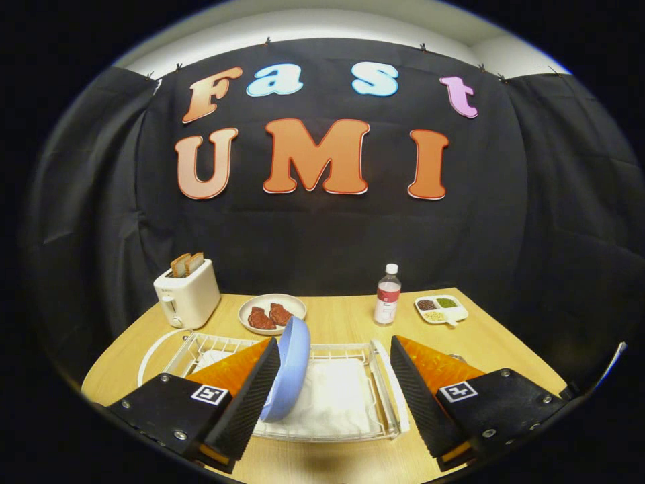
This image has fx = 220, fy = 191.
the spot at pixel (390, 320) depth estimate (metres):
0.519
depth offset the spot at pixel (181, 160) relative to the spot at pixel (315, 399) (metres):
0.379
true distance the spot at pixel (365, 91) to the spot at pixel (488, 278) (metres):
0.996
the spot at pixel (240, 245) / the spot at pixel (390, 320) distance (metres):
0.577
